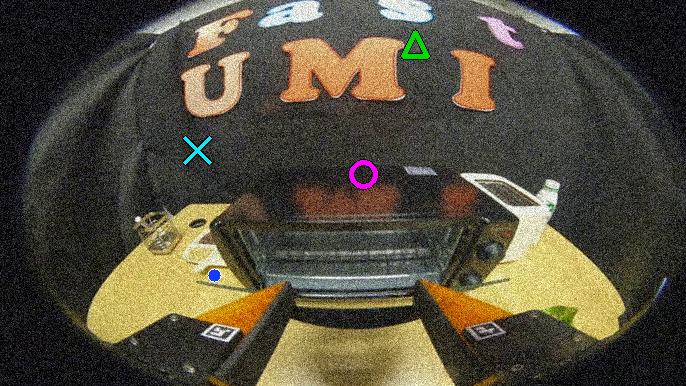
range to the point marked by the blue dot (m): 0.29
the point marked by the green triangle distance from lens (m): 0.50
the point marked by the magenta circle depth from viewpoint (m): 0.30
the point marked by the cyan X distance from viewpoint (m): 0.78
